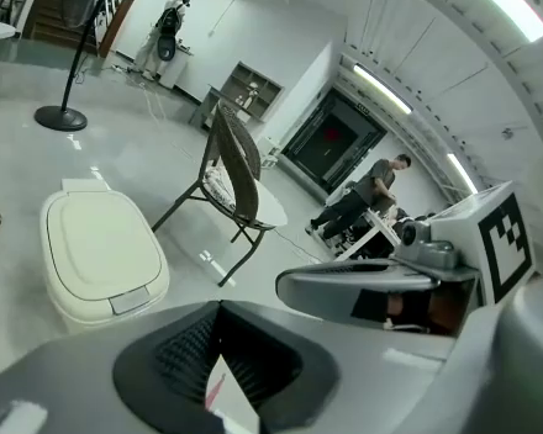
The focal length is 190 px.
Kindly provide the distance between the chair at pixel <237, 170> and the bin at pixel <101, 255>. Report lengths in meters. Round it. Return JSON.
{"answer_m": 0.44}
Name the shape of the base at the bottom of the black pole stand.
Round
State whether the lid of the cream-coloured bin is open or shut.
Shut
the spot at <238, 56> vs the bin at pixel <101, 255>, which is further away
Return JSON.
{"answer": "spot at <238, 56>"}
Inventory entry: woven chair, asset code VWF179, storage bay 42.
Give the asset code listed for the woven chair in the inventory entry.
The asset code listed for the woven chair is VWF179.
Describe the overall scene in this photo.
A wide, tilted view shows a bright indoor room with a glossy grey floor, white walls and strip lights on the ceiling. A cream-coloured bin and a dark woven chair stand on the floor, while a person in dark clothes stands by a white table further back. Parts of a grey gripper fill the foreground.
